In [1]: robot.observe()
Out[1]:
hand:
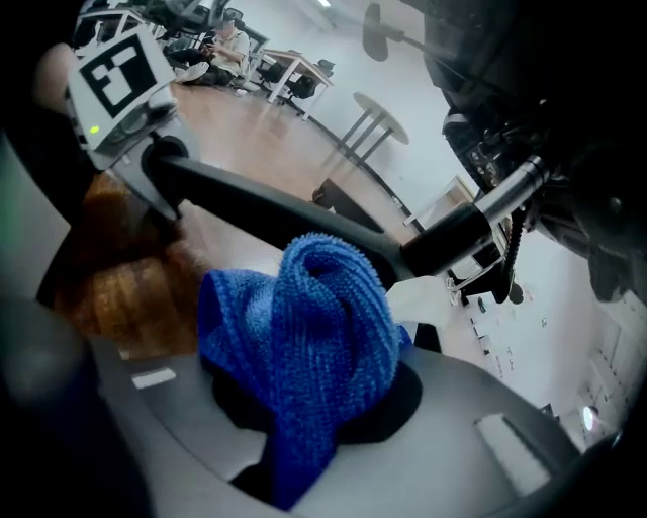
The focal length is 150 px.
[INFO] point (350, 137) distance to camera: 205 centimeters.
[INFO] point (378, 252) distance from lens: 14 centimeters.
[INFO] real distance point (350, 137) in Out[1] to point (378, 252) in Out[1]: 270 centimeters.
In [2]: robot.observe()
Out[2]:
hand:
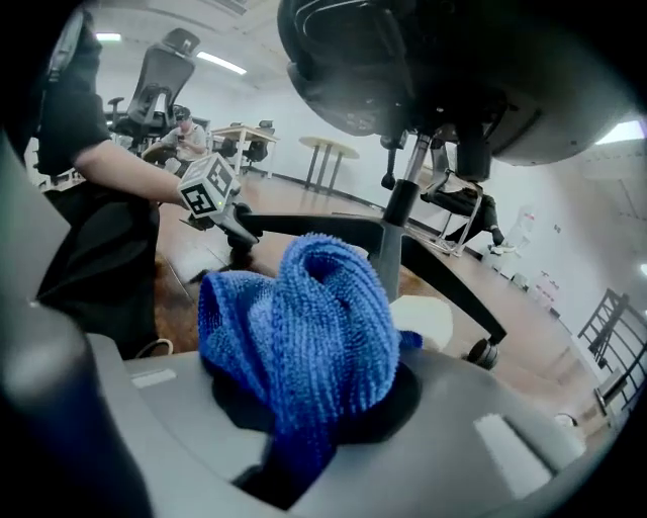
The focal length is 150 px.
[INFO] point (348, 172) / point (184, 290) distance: 283 centimeters.
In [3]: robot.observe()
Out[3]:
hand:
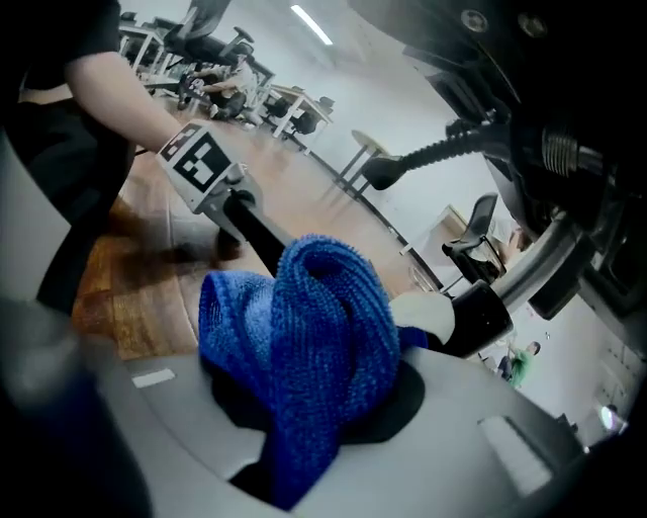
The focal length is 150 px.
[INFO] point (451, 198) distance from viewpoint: 187 centimeters.
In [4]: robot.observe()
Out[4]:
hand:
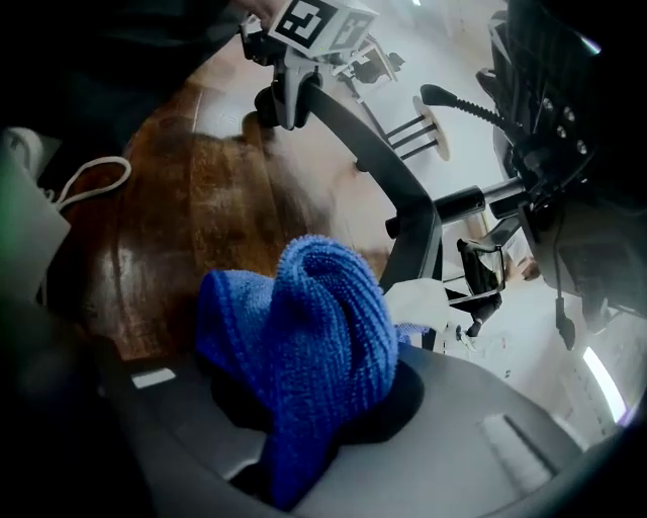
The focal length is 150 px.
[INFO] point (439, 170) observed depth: 181 centimeters.
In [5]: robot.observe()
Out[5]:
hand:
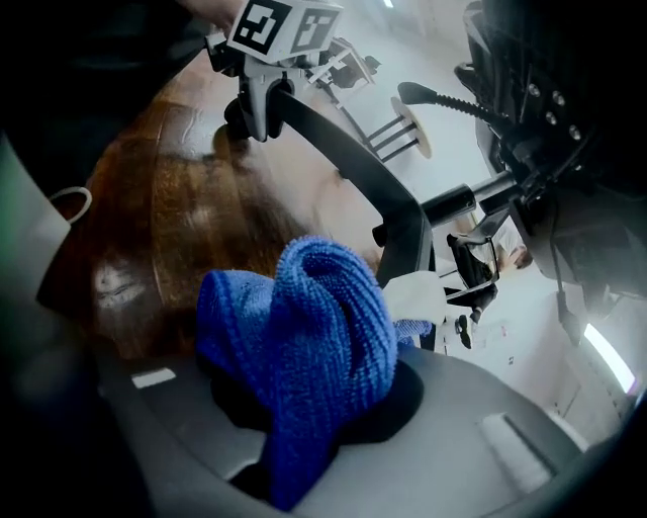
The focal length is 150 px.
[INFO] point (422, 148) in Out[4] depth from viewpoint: 178 centimeters.
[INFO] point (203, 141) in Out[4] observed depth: 13 centimeters.
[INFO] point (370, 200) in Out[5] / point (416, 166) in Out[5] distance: 262 centimeters.
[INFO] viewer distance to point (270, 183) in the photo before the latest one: 19 centimeters.
